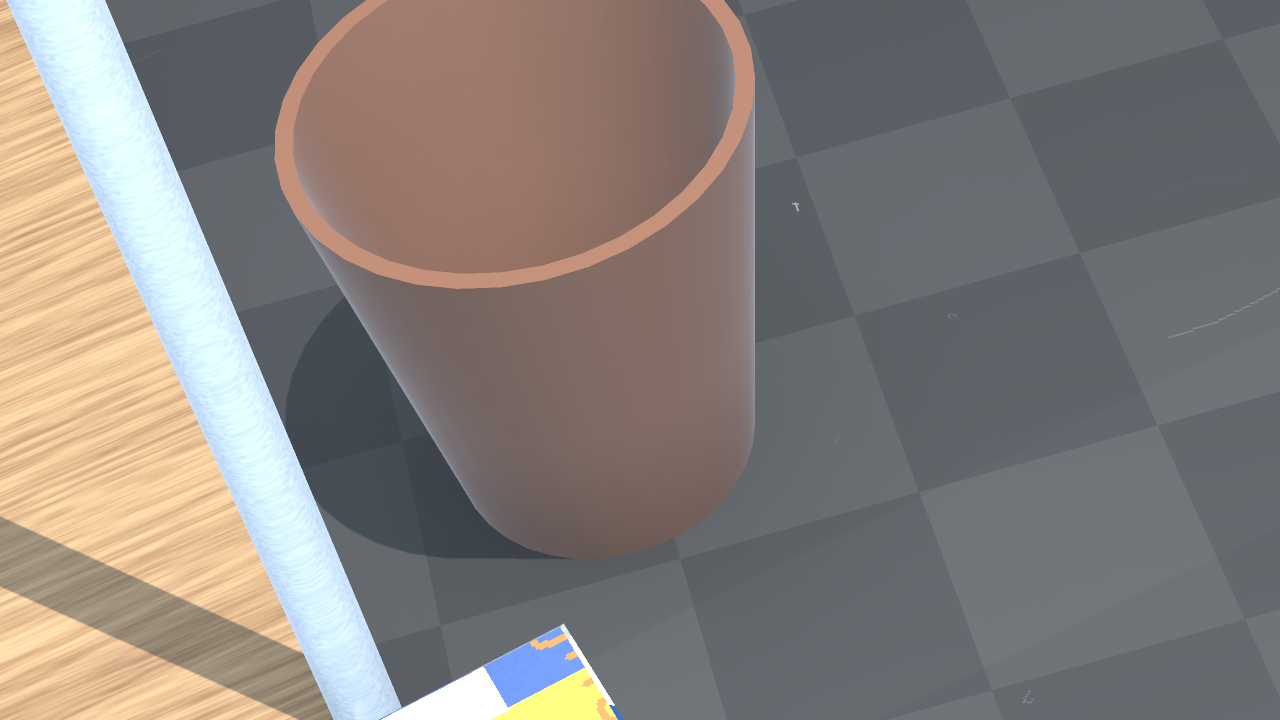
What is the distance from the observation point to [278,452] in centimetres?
41.1

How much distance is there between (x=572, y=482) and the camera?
0.467 metres

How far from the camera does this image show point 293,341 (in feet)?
1.755

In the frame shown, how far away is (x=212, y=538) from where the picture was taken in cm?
49.9

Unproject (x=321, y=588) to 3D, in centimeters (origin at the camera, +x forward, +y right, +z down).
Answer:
(43.3, -4.9, 3.5)

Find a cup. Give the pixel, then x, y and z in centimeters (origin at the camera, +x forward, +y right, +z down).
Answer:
(533, 172), at (49.6, -1.9, -3.3)

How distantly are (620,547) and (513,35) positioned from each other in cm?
9.0

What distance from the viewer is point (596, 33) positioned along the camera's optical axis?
475 millimetres

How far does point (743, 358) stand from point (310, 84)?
0.085m

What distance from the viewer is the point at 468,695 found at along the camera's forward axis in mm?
394

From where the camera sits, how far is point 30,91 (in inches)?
23.01

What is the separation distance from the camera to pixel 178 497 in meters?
0.507

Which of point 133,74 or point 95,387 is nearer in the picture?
point 133,74

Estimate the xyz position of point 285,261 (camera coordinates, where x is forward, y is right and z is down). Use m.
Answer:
(0.549, -0.069, -0.019)

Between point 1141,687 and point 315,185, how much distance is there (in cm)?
15.5

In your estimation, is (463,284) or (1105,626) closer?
(463,284)

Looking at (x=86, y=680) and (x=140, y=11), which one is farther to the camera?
(x=140, y=11)

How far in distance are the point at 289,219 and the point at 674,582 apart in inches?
4.85
